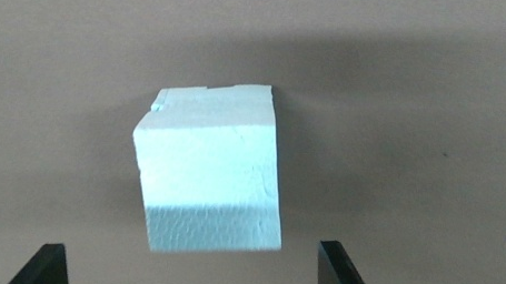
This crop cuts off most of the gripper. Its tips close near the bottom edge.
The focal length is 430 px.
Relative to the jaws, the side-to-side position of the blue block is 0.004 m to the right.
In the camera picture, the jaws need to travel toward the blue block by going up.
The gripper's remaining advance to be level with the blue block is 0.008 m.
